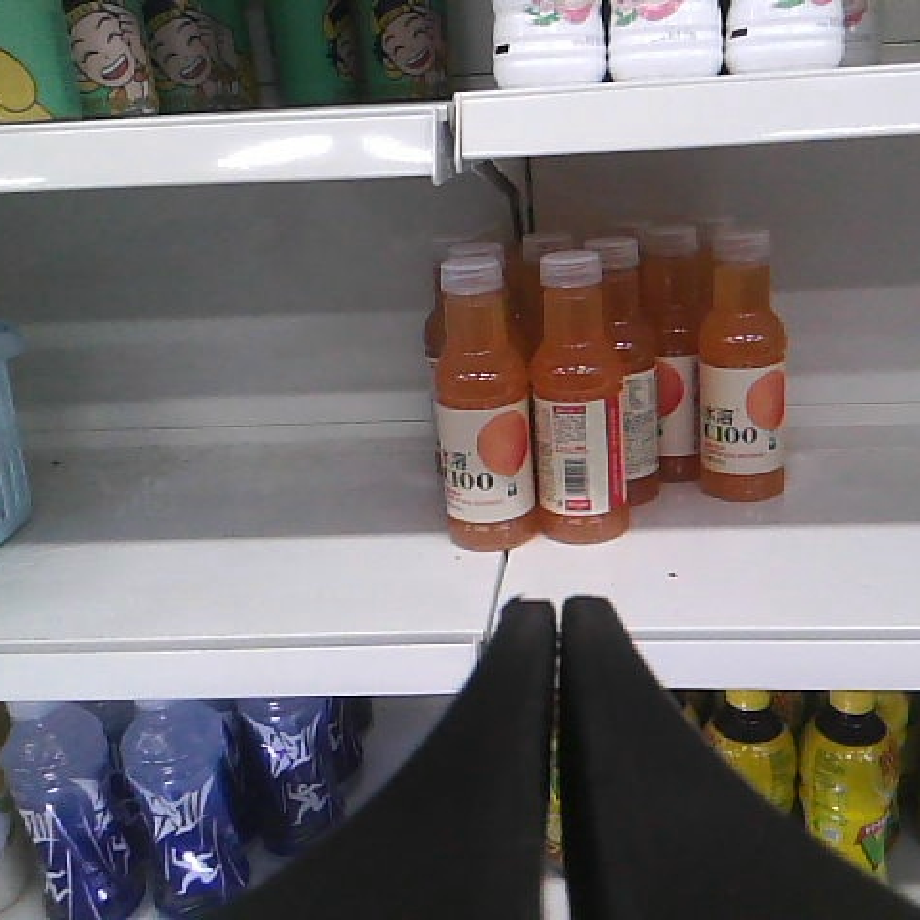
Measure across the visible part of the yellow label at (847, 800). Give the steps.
True size ≈ 6.1 cm
Opposite edges: (799, 795), (892, 806)
Size in the image = sqrt((892 - 799)^2 + (806 - 795)^2) = 94 px
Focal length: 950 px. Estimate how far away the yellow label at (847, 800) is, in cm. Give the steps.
Distance = focal length * true size / size in the image = 950 * 6.1 / 94 = 61.6 cm
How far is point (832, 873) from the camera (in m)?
0.06
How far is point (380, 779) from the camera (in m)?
0.87
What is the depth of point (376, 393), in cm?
86.9
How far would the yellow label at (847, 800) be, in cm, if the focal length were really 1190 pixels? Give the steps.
Distance = focal length * true size / size in the image = 1190 * 6.1 / 94 = 77.2 cm
